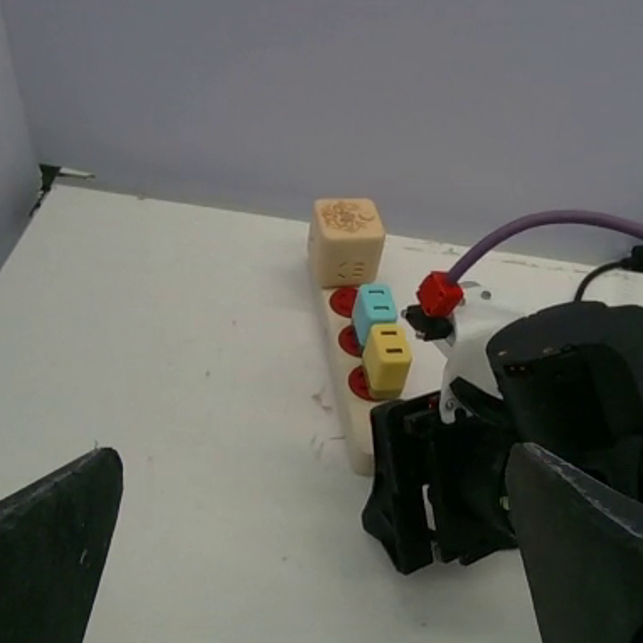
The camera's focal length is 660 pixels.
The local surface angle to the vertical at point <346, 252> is 1 deg.
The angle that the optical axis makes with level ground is 46 deg.
